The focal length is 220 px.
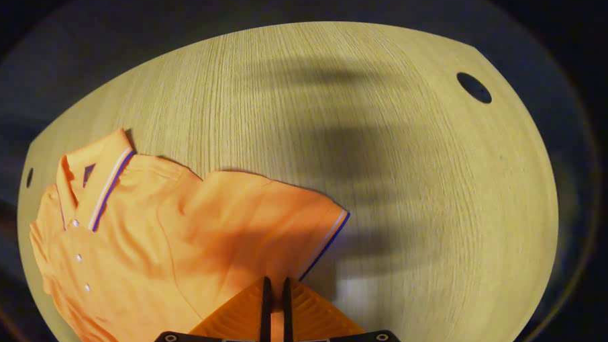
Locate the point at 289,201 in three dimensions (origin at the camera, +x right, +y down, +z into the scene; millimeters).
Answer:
(-9, 23, 143)

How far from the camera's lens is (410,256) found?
13.1cm

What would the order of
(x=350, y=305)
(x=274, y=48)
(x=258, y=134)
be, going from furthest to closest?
1. (x=274, y=48)
2. (x=258, y=134)
3. (x=350, y=305)

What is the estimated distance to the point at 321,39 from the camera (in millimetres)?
205

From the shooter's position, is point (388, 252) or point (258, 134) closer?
point (388, 252)

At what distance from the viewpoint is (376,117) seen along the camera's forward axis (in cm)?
16.7

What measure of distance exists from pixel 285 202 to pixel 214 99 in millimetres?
129

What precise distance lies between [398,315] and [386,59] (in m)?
0.268

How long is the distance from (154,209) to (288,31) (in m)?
0.263

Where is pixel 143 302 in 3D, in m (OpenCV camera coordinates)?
(-0.136, 0.127, 0.114)

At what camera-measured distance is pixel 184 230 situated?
134mm

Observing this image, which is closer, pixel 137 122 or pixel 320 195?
pixel 320 195

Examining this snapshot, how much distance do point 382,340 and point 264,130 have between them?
6.61 inches

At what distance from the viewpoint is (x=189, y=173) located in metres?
0.157

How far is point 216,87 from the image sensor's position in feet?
0.607

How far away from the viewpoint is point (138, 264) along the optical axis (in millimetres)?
123

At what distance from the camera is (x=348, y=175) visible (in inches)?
6.02

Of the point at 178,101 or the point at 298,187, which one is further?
the point at 178,101

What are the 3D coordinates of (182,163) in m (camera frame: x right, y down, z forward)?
(-0.101, -0.009, 0.160)

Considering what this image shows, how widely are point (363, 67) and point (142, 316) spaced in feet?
1.125

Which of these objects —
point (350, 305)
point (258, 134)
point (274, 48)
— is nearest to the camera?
point (350, 305)

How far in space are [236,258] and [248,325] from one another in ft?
0.205

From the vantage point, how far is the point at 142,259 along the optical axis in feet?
0.410
